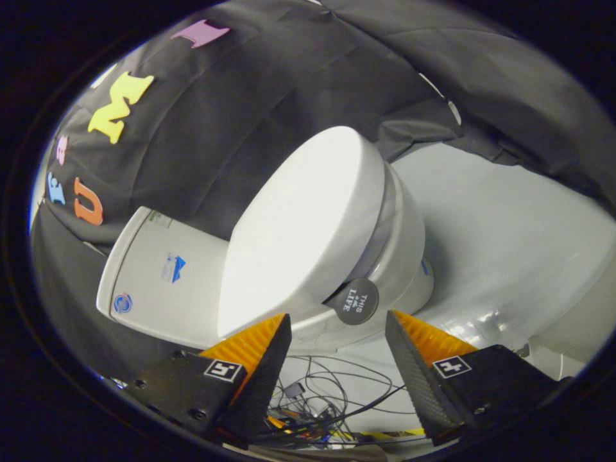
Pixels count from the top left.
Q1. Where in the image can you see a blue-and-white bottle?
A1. not in the image

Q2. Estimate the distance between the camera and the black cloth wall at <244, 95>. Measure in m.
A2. 0.657

